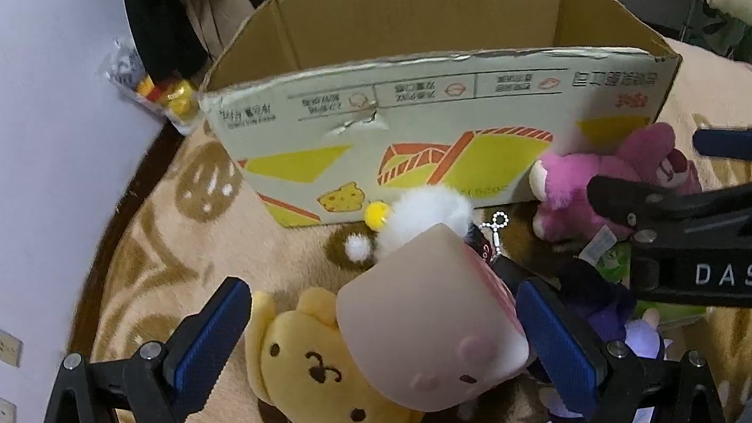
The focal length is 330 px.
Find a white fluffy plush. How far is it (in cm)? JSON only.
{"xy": [422, 207], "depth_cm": 15.3}
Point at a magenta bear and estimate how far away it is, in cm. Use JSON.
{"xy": [647, 154], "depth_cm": 13.2}
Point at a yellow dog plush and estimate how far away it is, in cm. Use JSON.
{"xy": [302, 368], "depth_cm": 12.2}
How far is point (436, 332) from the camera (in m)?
0.089
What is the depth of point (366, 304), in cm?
10.4
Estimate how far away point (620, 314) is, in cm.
10.7
